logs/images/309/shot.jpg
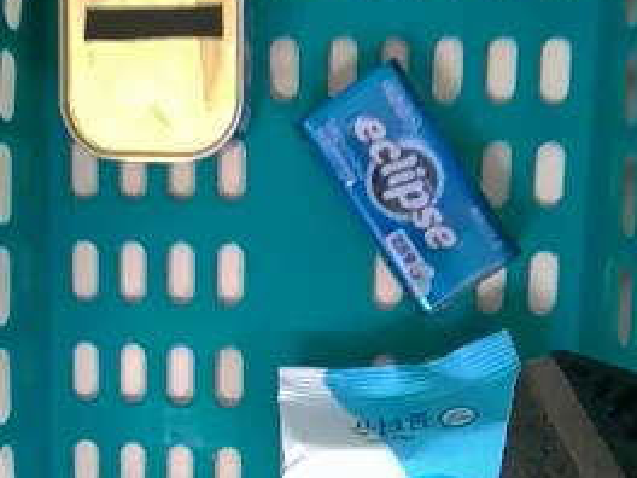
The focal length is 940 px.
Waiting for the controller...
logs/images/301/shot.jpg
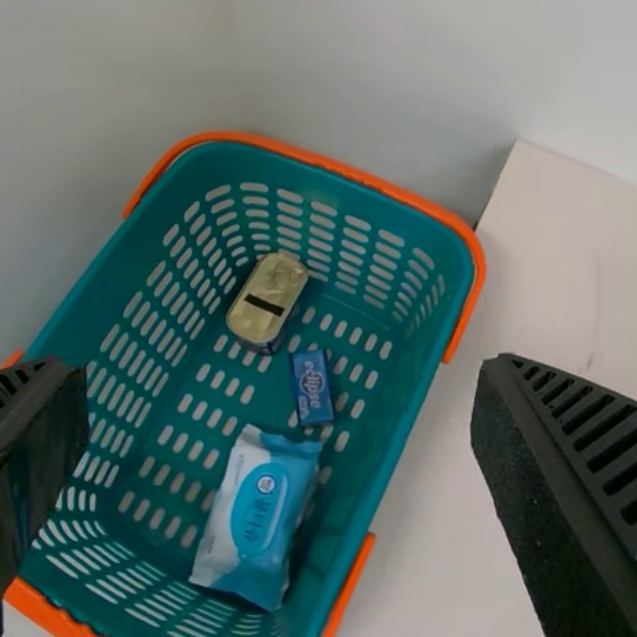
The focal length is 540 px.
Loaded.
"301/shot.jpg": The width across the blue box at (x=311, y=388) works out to 35 mm.
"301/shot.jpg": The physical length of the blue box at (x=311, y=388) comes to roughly 76 mm.
